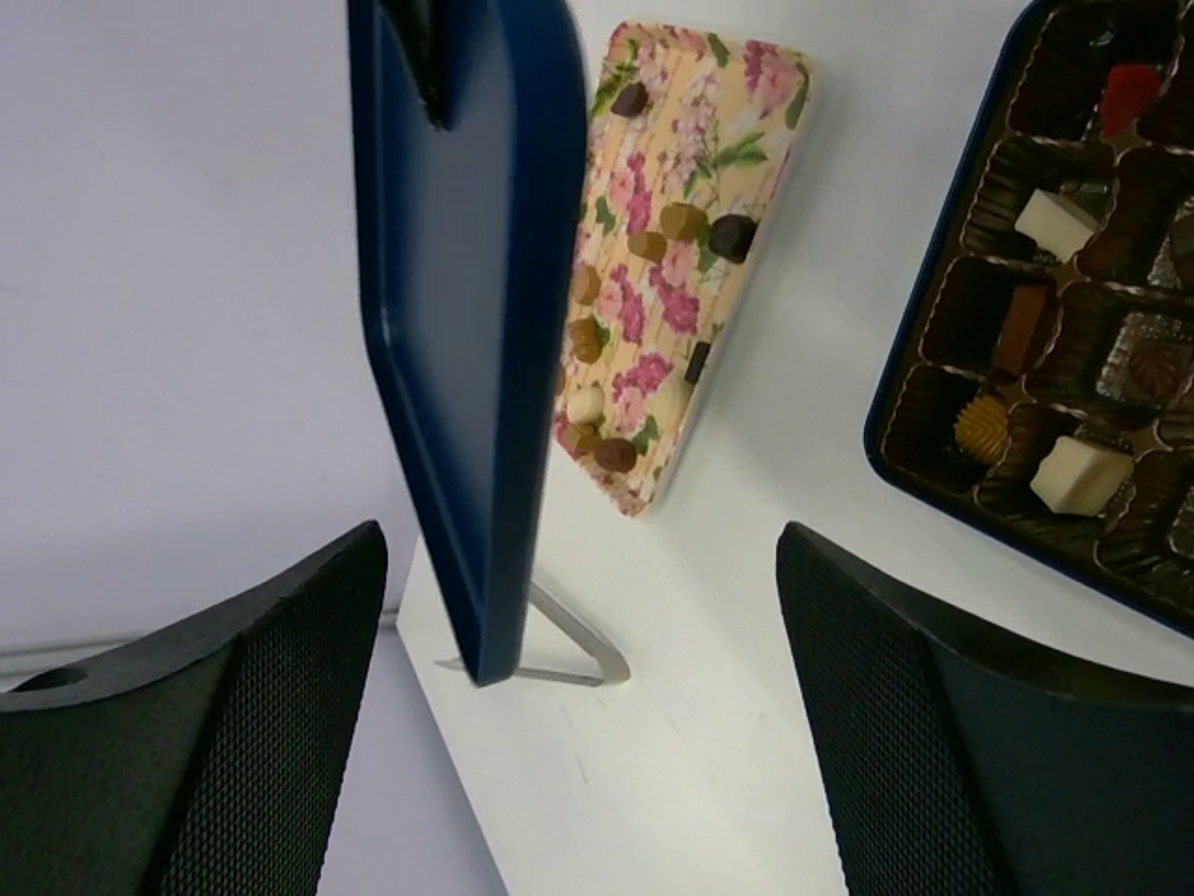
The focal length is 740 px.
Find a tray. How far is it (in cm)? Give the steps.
Location: (711, 140)
Edge pixels: (604, 491), (718, 37)
Apparent size = sqrt((718 - 604)**2 + (491 - 37)**2) = 468 px
Real size ~ 29.8 cm
Distance from the camera = focal length * real size / apparent size = 740 * 29.8 / 468 = 47.1 cm
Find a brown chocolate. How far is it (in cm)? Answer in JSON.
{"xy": [1021, 335], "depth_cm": 27.8}
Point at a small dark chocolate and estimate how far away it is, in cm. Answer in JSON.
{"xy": [732, 234], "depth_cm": 41.7}
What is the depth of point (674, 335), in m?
0.477
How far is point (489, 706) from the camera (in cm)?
69.6
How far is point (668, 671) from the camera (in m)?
0.484
